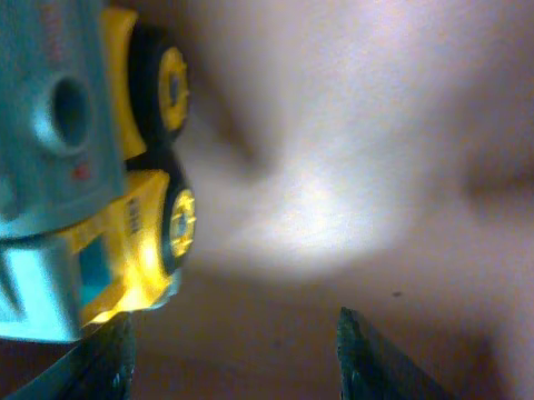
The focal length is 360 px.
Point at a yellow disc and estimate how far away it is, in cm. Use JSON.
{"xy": [171, 71], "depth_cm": 10.3}
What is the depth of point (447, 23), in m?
0.100
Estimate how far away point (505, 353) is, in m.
0.139
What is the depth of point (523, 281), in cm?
12.7
